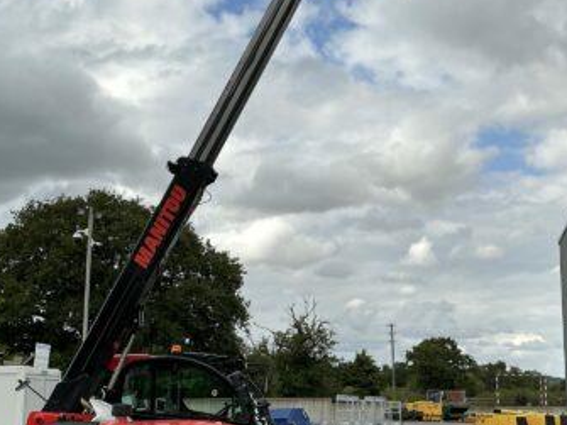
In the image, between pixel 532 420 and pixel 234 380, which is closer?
pixel 234 380

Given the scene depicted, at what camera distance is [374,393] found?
207 feet

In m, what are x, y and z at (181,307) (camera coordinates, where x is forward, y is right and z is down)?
(48.68, -5.65, 5.30)

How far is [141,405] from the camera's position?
31.6ft

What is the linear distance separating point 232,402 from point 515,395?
73.5 meters

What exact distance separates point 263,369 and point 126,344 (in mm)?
1701

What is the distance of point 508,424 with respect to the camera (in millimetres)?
38099

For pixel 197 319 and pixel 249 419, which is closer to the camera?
pixel 249 419

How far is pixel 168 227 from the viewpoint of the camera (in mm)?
10315

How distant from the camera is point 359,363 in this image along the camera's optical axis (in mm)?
64740

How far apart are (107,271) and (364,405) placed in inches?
789

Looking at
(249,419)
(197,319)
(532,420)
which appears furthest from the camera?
(197,319)

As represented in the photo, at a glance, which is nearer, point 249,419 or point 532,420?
point 249,419

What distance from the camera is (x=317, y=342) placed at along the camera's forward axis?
4629cm

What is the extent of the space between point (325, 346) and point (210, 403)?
1473 inches

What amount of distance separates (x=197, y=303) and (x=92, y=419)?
131 feet

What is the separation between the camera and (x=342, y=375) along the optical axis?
6067 cm

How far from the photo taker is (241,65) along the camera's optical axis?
10388 millimetres

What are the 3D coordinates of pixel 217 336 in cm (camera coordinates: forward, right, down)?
(5007, -379, 711)

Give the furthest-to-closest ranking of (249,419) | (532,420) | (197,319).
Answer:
(197,319)
(532,420)
(249,419)

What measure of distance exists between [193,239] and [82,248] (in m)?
6.64

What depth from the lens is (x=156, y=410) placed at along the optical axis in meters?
9.54

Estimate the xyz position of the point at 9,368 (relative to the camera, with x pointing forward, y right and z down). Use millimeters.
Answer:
(20988, -6574, 3742)
